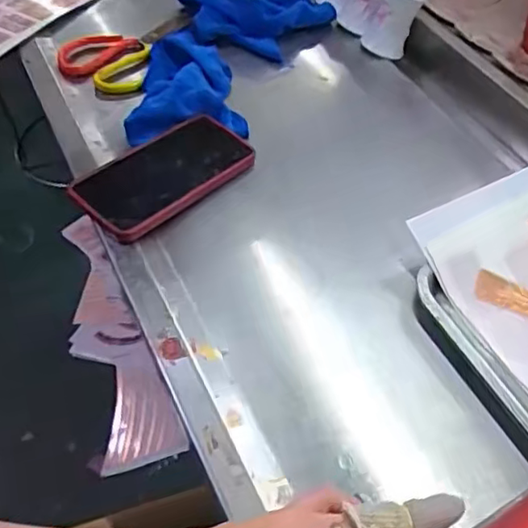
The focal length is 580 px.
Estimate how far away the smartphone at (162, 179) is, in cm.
55.5
